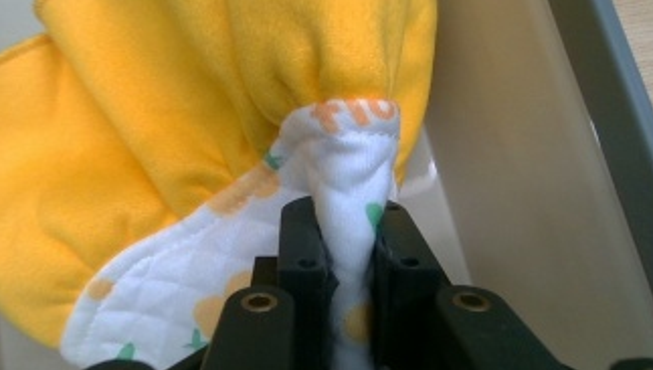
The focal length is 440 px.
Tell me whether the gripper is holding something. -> Yes, the gripper is holding a piece of printed fabric.
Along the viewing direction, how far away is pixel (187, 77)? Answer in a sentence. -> The scene depth at pixel (187, 77) is 121 mm.
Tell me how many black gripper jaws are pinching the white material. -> Two jaws.
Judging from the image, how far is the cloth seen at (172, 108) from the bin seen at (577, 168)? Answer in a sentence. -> The cloth seen at (172, 108) and the bin seen at (577, 168) sit about 106 mm from each other.
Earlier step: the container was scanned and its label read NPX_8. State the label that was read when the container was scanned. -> NPX_8
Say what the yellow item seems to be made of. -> It seems to be made of soft fabric.
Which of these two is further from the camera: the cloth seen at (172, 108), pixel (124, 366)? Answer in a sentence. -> Between the cloth seen at (172, 108) and pixel (124, 366), the greater distance from the camera belongs to the cloth seen at (172, 108).
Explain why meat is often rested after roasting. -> Resting lets the juices settle back through the meat so fewer run out when it is cut.
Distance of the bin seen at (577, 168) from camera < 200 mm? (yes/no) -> Yes.
